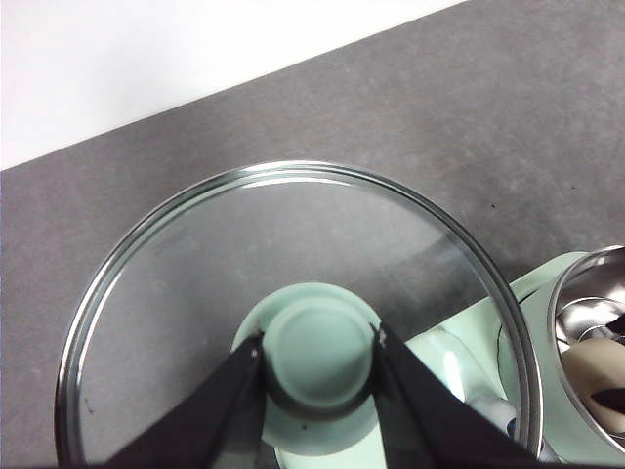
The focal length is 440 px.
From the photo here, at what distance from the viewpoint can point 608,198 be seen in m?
0.518

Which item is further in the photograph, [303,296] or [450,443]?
[303,296]

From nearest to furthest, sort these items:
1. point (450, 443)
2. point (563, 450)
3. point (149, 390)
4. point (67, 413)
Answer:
point (450, 443), point (67, 413), point (563, 450), point (149, 390)

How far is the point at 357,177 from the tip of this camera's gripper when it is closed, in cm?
8.2

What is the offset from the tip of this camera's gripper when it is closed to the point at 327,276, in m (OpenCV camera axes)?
(0.007, 0.013, 0.337)

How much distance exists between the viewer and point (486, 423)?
7.5cm

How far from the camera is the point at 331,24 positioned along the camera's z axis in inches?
21.99

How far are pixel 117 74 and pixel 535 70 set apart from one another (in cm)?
52.0

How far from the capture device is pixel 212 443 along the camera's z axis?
75 mm

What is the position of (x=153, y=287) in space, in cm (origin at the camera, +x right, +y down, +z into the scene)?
(-16.5, 5.3, 44.3)

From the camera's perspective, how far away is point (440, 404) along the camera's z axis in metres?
0.081

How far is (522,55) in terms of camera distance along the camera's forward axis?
2.005ft

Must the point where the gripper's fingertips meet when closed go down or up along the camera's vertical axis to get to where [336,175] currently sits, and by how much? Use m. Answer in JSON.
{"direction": "up", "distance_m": 0.054}

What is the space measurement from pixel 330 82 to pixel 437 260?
268mm

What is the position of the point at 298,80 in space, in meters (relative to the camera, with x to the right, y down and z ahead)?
(-0.027, -0.198, 0.569)

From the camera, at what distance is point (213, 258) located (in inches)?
18.12

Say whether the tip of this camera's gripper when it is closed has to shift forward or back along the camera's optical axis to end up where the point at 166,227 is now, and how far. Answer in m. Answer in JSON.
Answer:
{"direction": "forward", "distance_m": 0.042}

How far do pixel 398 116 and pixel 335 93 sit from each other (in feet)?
0.282

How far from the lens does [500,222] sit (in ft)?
1.631

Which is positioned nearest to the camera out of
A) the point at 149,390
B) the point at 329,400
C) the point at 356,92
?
the point at 329,400

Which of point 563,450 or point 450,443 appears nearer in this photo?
point 450,443

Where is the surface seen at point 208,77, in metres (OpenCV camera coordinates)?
(-0.131, -0.186, 0.525)

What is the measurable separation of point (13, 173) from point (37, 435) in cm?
27.8

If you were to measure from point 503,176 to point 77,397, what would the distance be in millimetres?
496

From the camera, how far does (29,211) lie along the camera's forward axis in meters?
0.469

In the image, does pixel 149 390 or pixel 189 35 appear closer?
pixel 149 390

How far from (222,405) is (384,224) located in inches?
16.47
